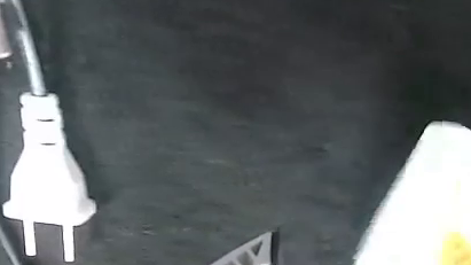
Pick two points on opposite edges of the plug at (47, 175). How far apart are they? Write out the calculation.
Real span ≈ 2.2 cm
Opposite edges: (14, 170), (85, 181)
Span in pixels = √((85 − 14)² + (181 − 170)²) = 72 px
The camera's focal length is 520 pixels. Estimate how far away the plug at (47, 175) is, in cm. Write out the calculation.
Depth = focal length × real span ÷ span in pixels = 520 × 2.2 ÷ 72 = 15.9 cm
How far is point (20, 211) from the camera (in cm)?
17.0
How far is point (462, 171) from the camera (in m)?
0.14
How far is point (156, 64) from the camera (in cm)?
15.4
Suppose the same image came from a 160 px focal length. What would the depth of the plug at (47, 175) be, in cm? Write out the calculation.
Depth = focal length × real span ÷ span in pixels = 160 × 2.2 ÷ 72 = 4.9 cm
